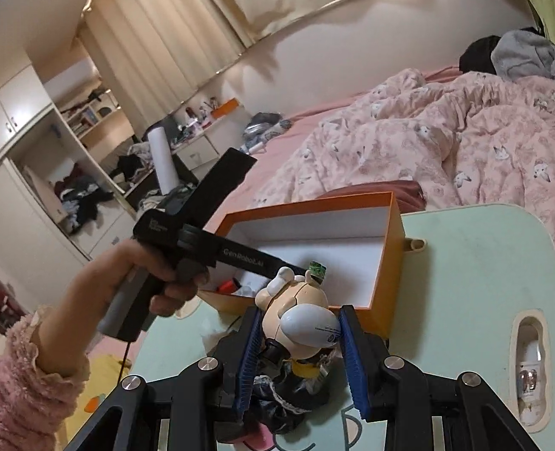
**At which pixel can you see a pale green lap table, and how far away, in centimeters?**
[469, 276], 19.7 cm

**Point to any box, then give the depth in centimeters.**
[393, 254], 21.9 cm

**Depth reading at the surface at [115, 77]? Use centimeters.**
168.9 cm

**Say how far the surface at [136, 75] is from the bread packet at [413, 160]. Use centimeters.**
I can't find the bread packet in this picture.

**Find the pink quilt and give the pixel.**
[469, 148]

